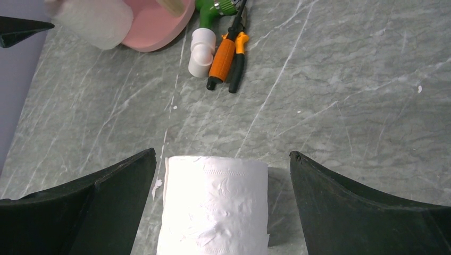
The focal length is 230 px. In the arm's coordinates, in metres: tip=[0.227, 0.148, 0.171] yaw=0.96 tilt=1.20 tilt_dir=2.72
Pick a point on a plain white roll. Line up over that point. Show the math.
Plain white roll: at (215, 190)
Spot straight below the gripper: (282, 174)
Error right in the picture ≈ -0.037 m
Error up in the picture ≈ -0.021 m
Picture right, in the arm's axes = (cos(yaw), sin(yaw)) = (cos(0.96), sin(0.96)) = (0.574, 0.819)
Picture up, in the arm's axes = (-sin(yaw), cos(yaw)) = (-0.819, 0.574)
Move = error right × picture right + error up × picture up = -0.037 × (0.574, 0.819) + (-0.021) × (-0.819, 0.574) = (-0.004, -0.042) m
New position = tip + move = (0.227, 0.148) + (-0.004, -0.042) = (0.223, 0.106) m
Distance to move = √((-0.004)² + (-0.042)²) = 0.042 m
Lined up to begin with (within 0.02 m)? 0.042 ≥ 0.02, so no
